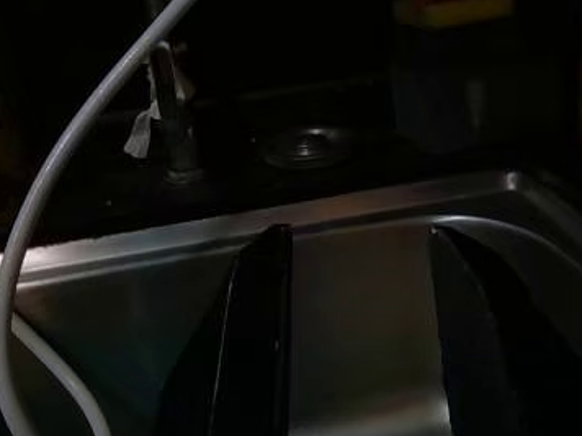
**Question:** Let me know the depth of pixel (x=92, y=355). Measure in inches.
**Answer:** About 19.9 in from the camera.

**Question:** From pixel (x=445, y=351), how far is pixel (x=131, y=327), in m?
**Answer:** Around 0.432 m, point to point.

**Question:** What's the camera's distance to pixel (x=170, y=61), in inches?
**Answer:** That's 18.7 in.

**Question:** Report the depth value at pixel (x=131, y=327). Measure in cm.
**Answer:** 50.5 cm or so.

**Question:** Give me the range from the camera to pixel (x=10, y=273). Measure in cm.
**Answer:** The camera is 36.6 cm from pixel (x=10, y=273).

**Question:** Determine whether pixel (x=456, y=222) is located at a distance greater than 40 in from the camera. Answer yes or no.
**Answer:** No.

